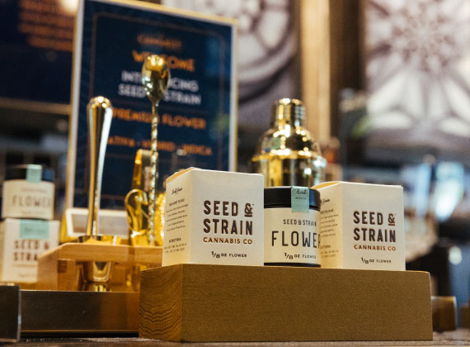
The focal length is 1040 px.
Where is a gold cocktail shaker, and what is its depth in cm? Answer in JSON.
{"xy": [289, 149], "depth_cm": 114.9}
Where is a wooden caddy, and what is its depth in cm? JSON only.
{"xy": [282, 303], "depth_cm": 94.3}
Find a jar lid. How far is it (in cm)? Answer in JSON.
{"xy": [287, 196], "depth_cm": 98.1}
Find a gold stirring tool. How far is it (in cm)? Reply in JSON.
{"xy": [153, 94], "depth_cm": 114.9}
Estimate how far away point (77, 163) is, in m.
1.287
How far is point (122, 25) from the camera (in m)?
1.372
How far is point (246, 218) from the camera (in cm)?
96.2
